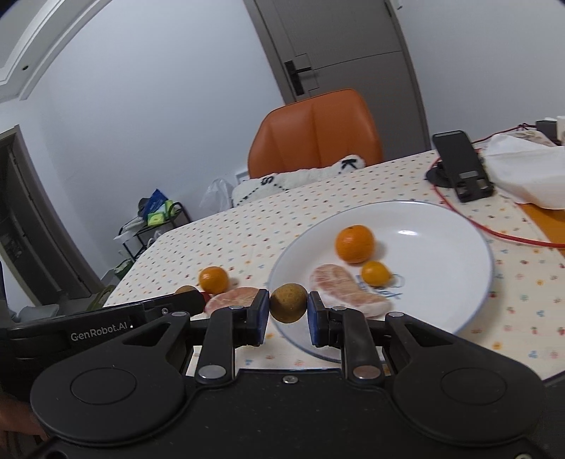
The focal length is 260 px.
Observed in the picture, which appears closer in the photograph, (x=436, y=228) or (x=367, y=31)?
(x=436, y=228)

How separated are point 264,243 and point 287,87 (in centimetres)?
141.2

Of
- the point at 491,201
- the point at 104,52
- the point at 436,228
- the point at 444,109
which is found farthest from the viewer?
the point at 104,52

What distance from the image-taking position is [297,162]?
0.864m

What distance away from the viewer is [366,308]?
0.202 metres

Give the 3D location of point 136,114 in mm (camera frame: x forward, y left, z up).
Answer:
(1564, 1145, 876)

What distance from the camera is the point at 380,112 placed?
4.951 ft

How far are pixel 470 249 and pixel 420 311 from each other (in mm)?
73

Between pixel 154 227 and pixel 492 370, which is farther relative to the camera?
pixel 154 227

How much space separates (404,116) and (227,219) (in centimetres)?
150.5

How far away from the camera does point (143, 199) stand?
187.4cm

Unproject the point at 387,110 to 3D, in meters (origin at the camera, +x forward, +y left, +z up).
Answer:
(1.495, -0.623, 0.796)

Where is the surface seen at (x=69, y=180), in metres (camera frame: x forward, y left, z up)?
(1.834, 2.140, 0.509)

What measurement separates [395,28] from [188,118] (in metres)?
1.503

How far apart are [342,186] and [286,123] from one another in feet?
1.549

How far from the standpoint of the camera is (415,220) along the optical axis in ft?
0.869

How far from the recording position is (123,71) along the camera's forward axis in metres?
1.380

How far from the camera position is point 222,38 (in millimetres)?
1306

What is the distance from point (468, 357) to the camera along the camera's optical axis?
54 millimetres

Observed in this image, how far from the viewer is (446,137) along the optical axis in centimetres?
32.8

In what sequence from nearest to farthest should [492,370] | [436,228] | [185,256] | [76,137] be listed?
[492,370] → [436,228] → [185,256] → [76,137]

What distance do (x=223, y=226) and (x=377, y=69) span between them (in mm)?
1486

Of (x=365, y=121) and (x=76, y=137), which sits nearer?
(x=365, y=121)
